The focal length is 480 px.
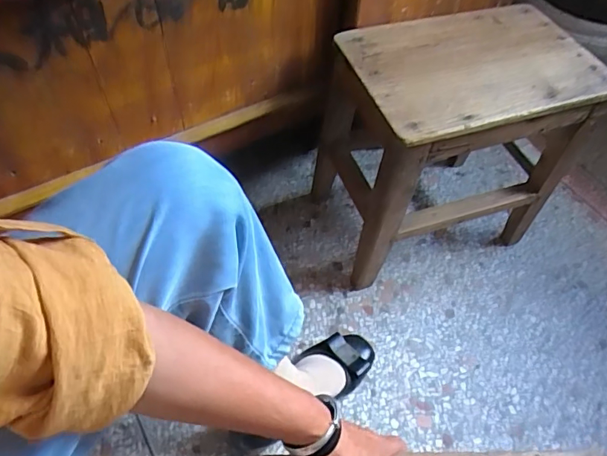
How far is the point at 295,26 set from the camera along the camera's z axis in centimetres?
64.3

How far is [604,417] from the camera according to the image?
2.325 ft

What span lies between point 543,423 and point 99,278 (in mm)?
671

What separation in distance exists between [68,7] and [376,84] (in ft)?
1.11

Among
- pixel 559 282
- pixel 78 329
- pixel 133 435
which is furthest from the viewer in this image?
pixel 559 282

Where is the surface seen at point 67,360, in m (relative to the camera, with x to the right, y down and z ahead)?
(-0.124, 0.069, 0.257)

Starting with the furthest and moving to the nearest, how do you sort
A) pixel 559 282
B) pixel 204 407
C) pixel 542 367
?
pixel 559 282
pixel 542 367
pixel 204 407

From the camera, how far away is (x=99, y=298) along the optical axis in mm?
270

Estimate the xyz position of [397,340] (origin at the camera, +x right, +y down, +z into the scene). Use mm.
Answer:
(146, 174, 753)

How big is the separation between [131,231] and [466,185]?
78.6 centimetres

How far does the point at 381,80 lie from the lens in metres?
0.59

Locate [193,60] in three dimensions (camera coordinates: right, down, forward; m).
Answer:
(-0.135, -0.206, 0.583)

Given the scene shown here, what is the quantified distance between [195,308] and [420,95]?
363mm

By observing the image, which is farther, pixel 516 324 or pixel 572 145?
pixel 516 324

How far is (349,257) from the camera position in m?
0.83

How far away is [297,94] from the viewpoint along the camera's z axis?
710 millimetres

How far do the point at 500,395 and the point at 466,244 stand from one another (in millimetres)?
267

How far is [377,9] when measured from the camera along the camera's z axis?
670mm

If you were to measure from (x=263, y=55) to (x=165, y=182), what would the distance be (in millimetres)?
382

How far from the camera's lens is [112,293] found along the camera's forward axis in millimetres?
276

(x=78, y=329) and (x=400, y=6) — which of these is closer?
(x=78, y=329)

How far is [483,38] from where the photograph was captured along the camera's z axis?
2.147ft
